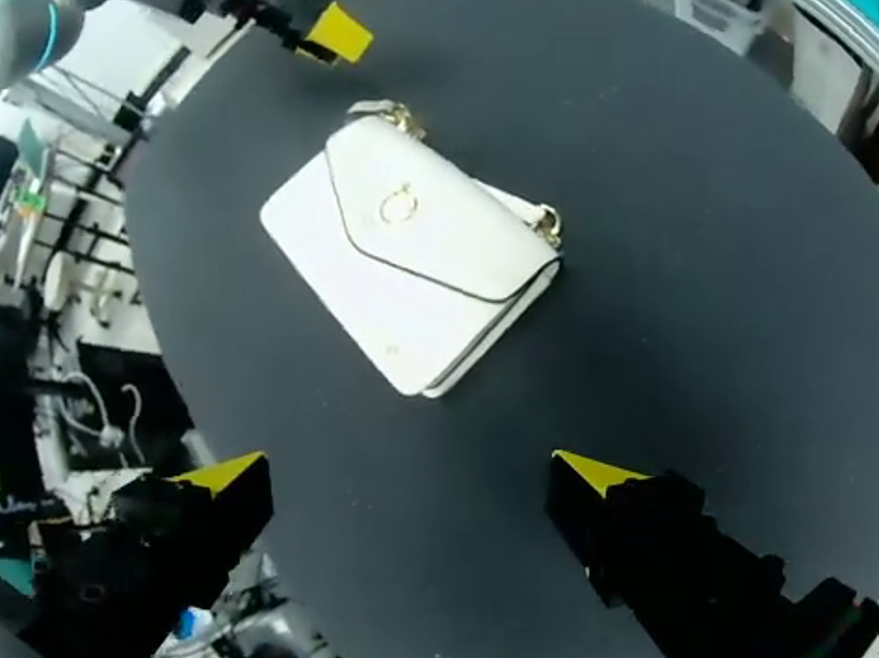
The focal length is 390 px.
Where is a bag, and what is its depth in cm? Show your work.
Position in the image: (415, 263)
Opposite edges: (335, 318), (472, 178)
Span in pixels = √((472 - 335)² + (318 - 178)²) = 196 px
Physical span ≈ 13.4 cm
Distance from the camera = focal length · physical span / span in pixels = 390 · 13.4 / 196 = 26.7 cm
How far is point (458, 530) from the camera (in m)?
0.258
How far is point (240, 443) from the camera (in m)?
0.347
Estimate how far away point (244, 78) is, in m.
0.479
